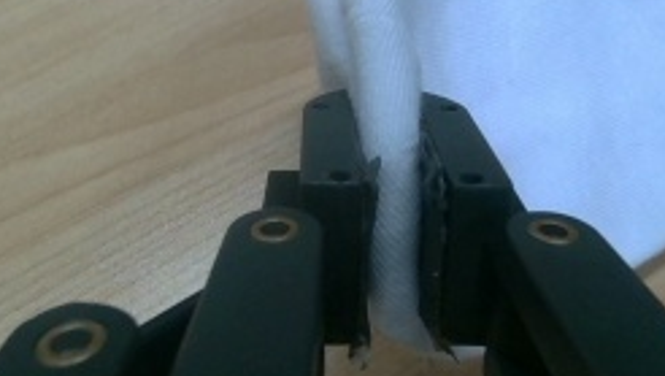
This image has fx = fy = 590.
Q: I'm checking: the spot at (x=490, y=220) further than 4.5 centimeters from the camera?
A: yes
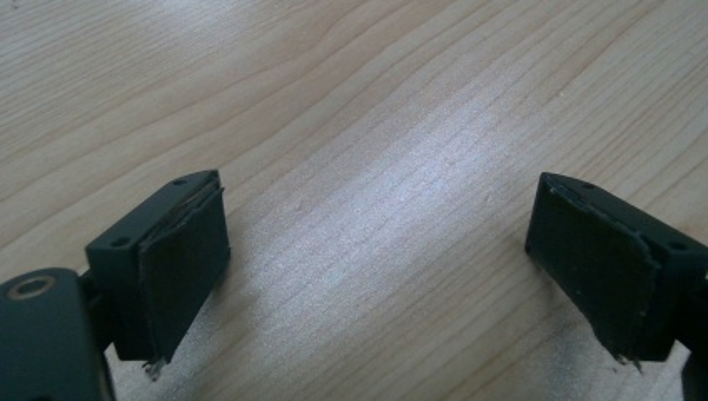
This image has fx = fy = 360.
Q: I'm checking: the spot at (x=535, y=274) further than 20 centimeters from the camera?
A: no
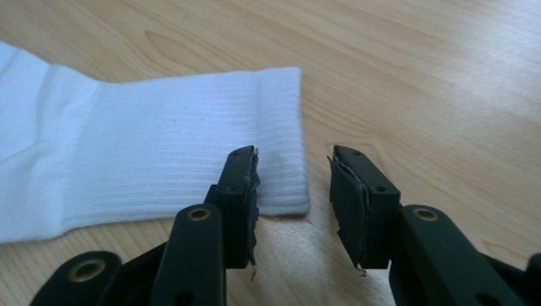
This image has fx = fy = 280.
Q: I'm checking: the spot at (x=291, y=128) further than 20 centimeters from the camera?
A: no
